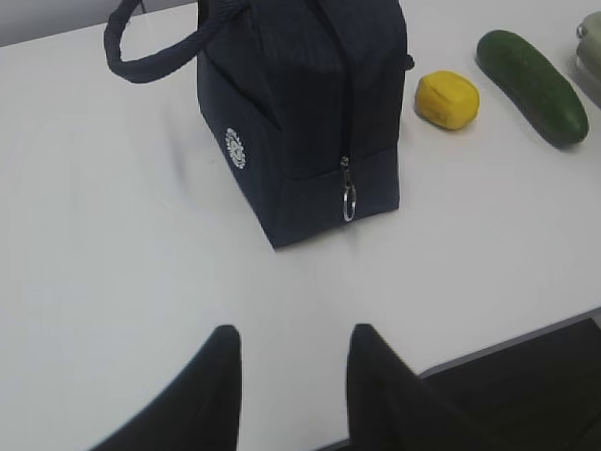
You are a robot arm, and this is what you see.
<question>Should you shift left or right to be lined up with the bag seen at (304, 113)?</question>
<answer>right</answer>
<question>With 0.59 m more along my pointing direction, would I still be short of the bag?</question>
<answer>no</answer>
